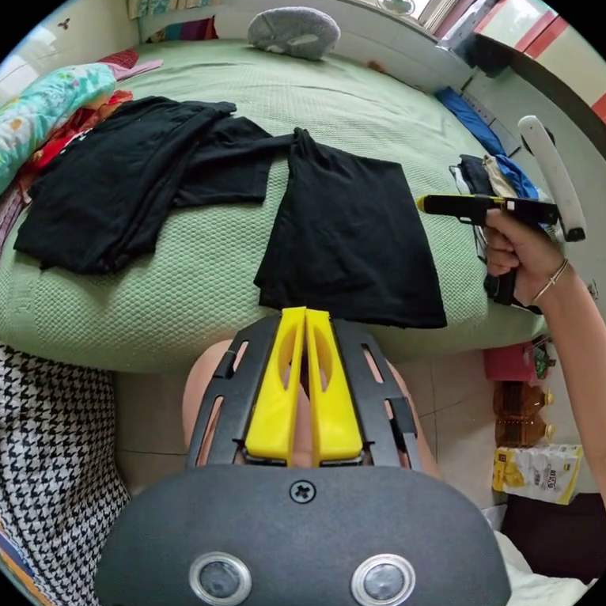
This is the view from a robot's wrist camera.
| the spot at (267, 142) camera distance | 340 millimeters. |
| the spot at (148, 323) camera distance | 249 millimeters. |
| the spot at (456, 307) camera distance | 371 millimeters. |
